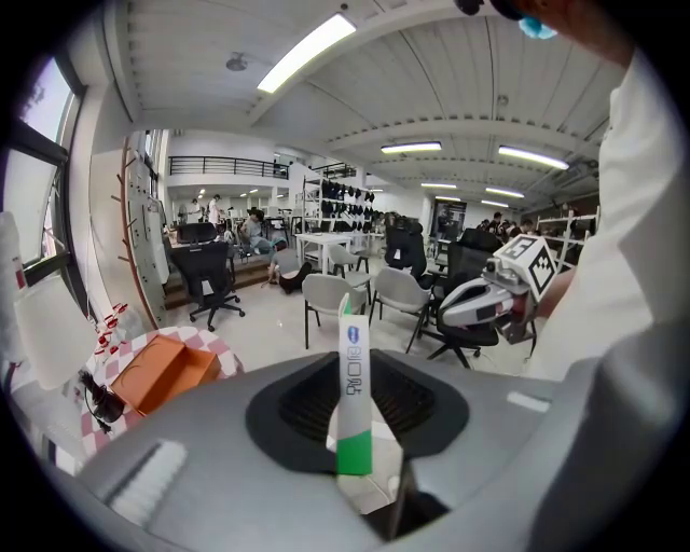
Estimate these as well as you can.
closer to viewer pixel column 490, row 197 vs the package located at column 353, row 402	the package located at column 353, row 402
